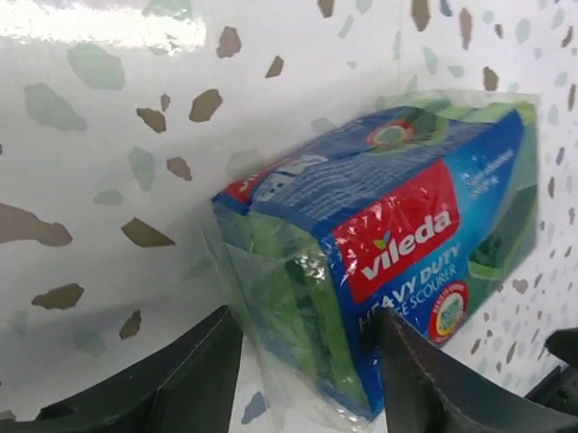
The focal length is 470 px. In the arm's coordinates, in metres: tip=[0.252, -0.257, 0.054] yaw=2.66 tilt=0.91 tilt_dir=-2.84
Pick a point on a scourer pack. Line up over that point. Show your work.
Scourer pack: pixel (404, 210)
Spot straight below the gripper: (308, 316)
Error right in the image: about 0.023 m
Error up in the image: about 0.034 m
Image right, in the arm's axes = (cos(yaw), sin(yaw)) = (cos(2.66), sin(2.66)) = (-0.886, 0.463)
Image up, in the arm's axes = (-sin(yaw), cos(yaw)) = (-0.463, -0.886)
Move = error right * image right + error up * image up = 0.023 * (-0.886, 0.463) + 0.034 * (-0.463, -0.886) = (-0.036, -0.019) m
Goal = tip + move = (0.252, -0.257) + (-0.036, -0.019) = (0.216, -0.276) m
Distance to move = sqrt((-0.036)^2 + (-0.019)^2) = 0.041 m
Lined up already (within 0.02 m)? 0.041 >= 0.02, so no
